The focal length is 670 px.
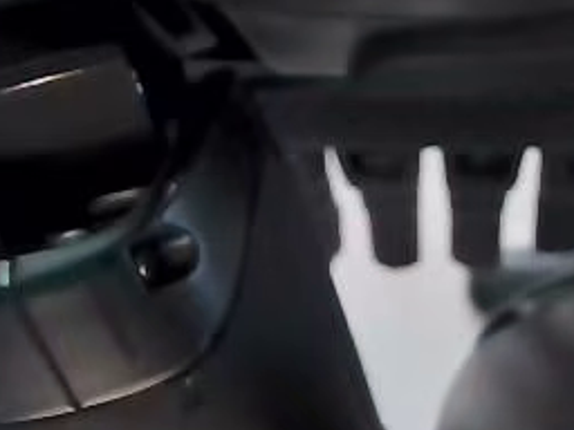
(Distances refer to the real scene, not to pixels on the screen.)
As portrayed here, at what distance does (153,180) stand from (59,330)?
0.01m

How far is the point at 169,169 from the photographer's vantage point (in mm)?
56

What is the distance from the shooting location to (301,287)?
0.06 m

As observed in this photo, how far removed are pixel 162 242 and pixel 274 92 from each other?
0.02 m

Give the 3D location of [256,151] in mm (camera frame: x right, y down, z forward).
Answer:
(-2, -5, 60)

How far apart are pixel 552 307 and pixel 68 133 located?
54 mm

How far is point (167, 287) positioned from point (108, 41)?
18 mm

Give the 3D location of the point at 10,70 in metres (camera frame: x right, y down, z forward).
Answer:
(-0.019, -0.009, 0.055)

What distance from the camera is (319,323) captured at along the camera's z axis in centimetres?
6.4

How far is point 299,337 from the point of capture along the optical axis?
61mm

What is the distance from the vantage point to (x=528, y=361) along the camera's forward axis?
0.237 ft

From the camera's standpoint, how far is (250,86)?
2.43 inches

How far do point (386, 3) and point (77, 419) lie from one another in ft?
0.13

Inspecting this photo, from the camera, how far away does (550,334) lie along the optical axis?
2.90 inches

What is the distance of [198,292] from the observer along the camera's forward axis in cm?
5.5

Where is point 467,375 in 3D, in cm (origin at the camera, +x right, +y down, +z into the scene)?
(2.2, 1.9, 7.9)

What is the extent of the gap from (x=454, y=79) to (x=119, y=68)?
0.081 feet

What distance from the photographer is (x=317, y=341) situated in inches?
2.47
